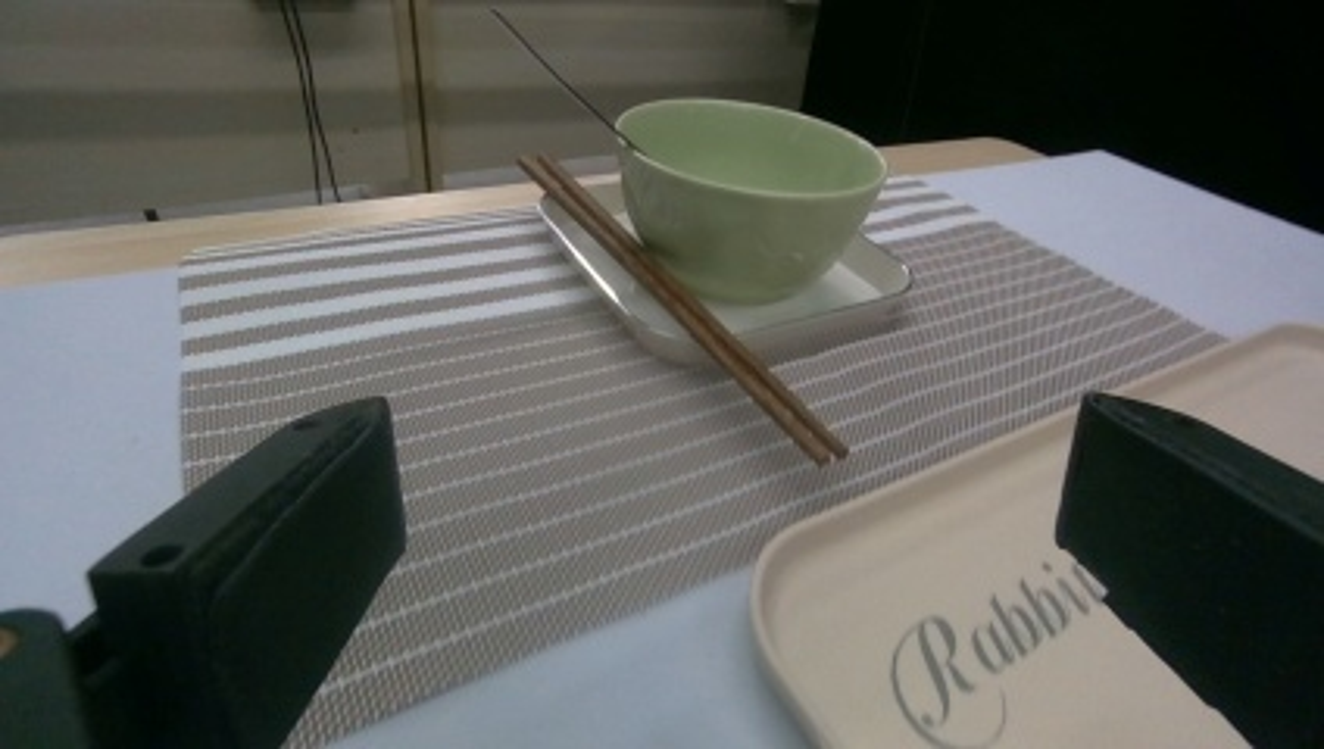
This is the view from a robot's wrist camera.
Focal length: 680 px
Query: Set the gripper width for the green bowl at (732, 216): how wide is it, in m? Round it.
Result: 0.10 m
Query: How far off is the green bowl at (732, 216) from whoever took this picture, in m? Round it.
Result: 0.26 m
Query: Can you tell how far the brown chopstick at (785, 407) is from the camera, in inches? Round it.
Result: 9 in
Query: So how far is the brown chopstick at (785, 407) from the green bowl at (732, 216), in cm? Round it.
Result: 8 cm
